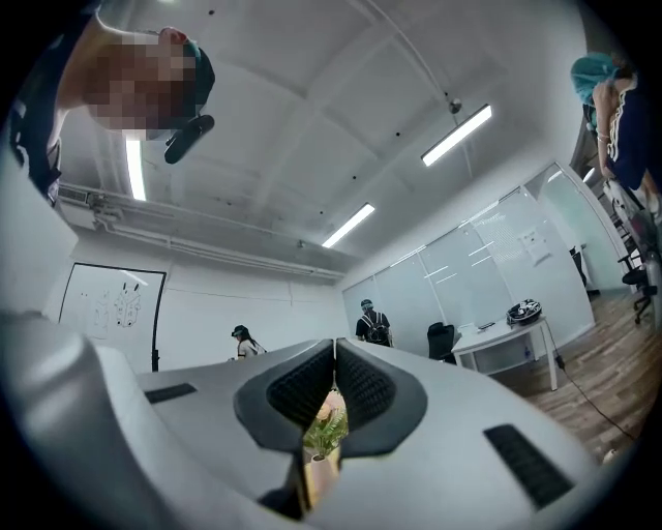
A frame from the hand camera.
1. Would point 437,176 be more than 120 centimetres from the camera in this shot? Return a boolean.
True
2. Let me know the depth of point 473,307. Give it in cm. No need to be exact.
Maybe 191 centimetres.
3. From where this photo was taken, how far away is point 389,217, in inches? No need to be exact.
138 inches from the camera.
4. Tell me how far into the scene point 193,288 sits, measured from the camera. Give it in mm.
I'd say 2303 millimetres.
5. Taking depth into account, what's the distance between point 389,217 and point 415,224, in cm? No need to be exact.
roughly 69 centimetres
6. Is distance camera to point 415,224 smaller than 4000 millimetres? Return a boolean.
True
